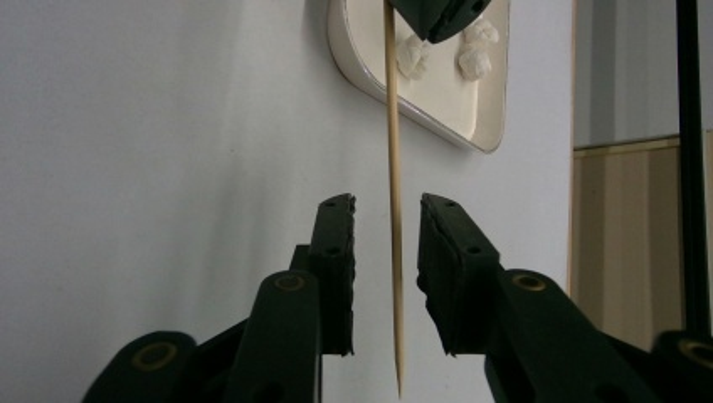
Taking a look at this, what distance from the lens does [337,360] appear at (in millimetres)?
158

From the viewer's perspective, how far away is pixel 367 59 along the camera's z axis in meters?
0.175

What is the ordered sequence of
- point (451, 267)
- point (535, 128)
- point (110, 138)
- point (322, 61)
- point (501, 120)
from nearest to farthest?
point (451, 267)
point (110, 138)
point (322, 61)
point (501, 120)
point (535, 128)

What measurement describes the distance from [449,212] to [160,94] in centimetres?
9.2

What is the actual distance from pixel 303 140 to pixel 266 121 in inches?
0.70

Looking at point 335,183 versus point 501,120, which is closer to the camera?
point 335,183

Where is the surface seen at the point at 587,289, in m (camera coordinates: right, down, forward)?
(0.877, 0.336, 1.373)

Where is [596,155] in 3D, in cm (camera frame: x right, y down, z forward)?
(89.6, -17.1, 135.4)

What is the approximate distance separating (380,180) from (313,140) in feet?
0.148

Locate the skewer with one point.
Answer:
(394, 193)

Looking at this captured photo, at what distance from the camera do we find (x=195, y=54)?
119 mm

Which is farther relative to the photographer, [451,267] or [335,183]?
[335,183]

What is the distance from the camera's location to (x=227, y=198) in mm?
124

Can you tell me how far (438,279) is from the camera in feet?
0.279

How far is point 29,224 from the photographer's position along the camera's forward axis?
0.288 ft

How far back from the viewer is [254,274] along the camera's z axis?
131 millimetres

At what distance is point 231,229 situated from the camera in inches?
4.92

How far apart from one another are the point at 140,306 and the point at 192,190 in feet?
0.122
